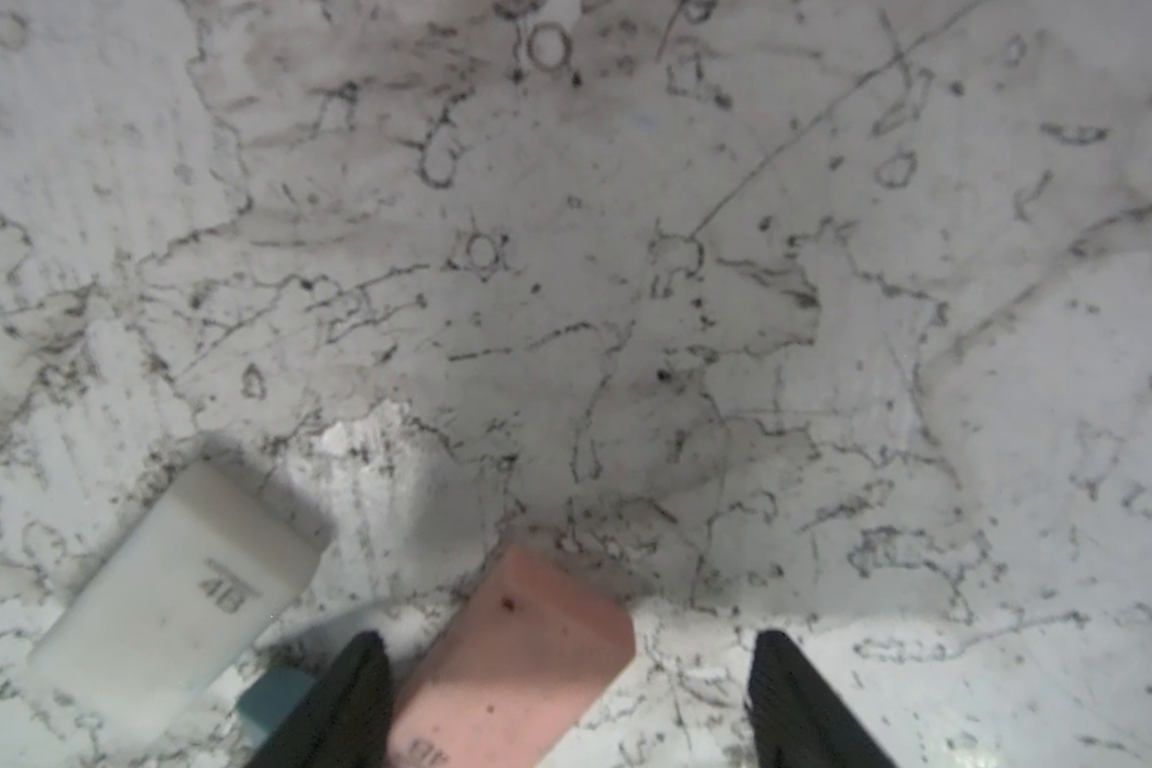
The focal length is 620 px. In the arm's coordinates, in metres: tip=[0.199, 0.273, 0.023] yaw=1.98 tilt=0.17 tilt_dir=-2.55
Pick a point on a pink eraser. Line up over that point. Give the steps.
Pink eraser: pixel (518, 686)
Where the gripper would land: (581, 647)
Gap right in the image ≈ -0.011 m
Gap up in the image ≈ -0.007 m
Image right, in the arm's axes = (cos(yaw), sin(yaw)) = (cos(1.98), sin(1.98)) = (-0.398, 0.917)
Image up, in the arm's axes = (-sin(yaw), cos(yaw)) = (-0.917, -0.398)
Move = gap right · image right + gap up · image up = -0.011 · (-0.398, 0.917) + (-0.007) · (-0.917, -0.398) = (0.011, -0.007) m
Goal = tip + move = (0.199, 0.273) + (0.011, -0.007) = (0.210, 0.266) m
Distance to move = √(0.011² + (-0.007)²) = 0.013 m
Lined up to begin with (within 0.02 m)? 0.013 < 0.02, so yes
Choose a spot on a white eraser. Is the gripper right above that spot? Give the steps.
White eraser: pixel (183, 582)
Where the gripper would land: (581, 647)
Gap right in the image ≈ -0.061 m
Gap up in the image ≈ 0.012 m
Image right, in the arm's axes = (cos(yaw), sin(yaw)) = (cos(1.98), sin(1.98)) = (-0.398, 0.917)
Image up, in the arm's axes = (-sin(yaw), cos(yaw)) = (-0.917, -0.398)
Move = gap right · image right + gap up · image up = -0.061 · (-0.398, 0.917) + 0.012 · (-0.917, -0.398) = (0.013, -0.061) m
Goal = tip + move = (0.199, 0.273) + (0.013, -0.061) = (0.212, 0.212) m
Distance to move = √(0.013² + (-0.061)²) = 0.062 m
Lined up (within 0.02 m)? 0.062 ≥ 0.02, so no
